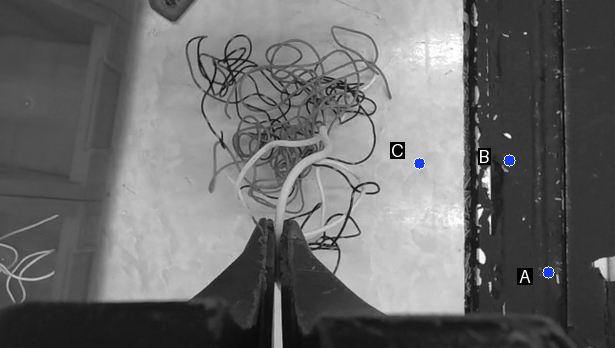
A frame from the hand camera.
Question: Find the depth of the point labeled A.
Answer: About 31.8 cm

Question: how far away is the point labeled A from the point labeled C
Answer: About 12.4 cm

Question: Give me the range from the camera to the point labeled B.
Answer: About 32.6 cm

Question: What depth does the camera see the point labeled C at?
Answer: About 33.6 cm

